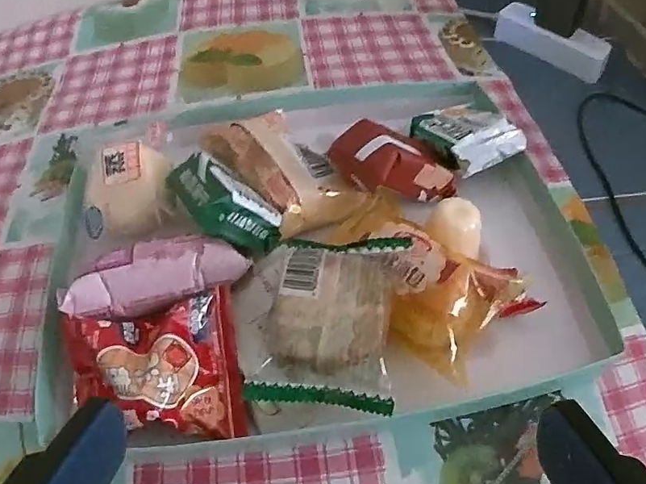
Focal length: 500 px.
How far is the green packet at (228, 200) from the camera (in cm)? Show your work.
Actual size ≈ 3.1 cm
Endpoints: (204, 231), (243, 184)
Apparent size = √((243 − 204)² + (231 − 184)²) = 61 px
Depth = focal length × actual size / apparent size = 500 × 3.1 / 61 = 25.4 cm
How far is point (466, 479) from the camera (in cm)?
20.7
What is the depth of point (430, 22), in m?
0.449
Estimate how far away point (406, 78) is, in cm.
38.8
